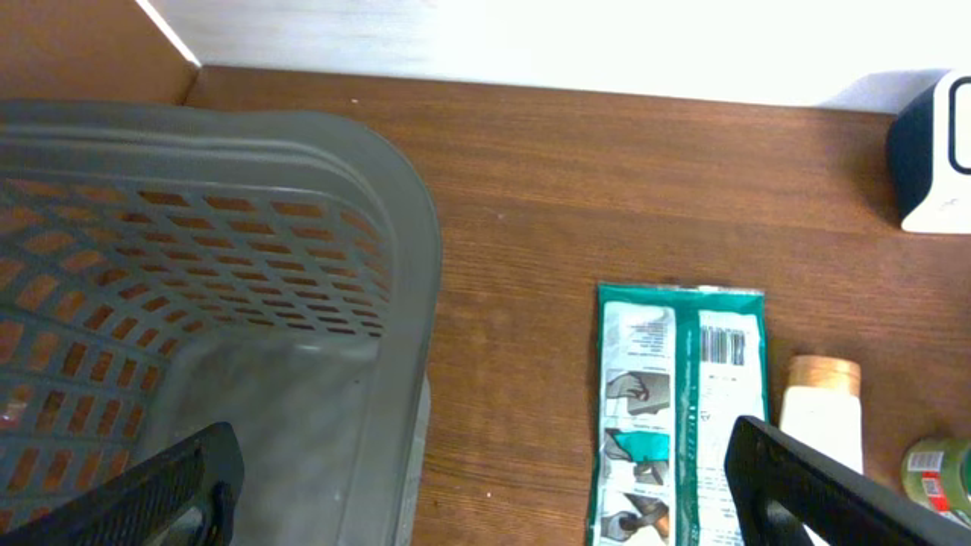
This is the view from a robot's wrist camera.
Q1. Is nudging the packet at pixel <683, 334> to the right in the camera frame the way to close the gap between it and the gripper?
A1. no

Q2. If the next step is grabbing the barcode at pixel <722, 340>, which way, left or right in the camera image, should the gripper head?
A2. right

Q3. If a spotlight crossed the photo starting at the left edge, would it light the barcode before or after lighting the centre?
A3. after

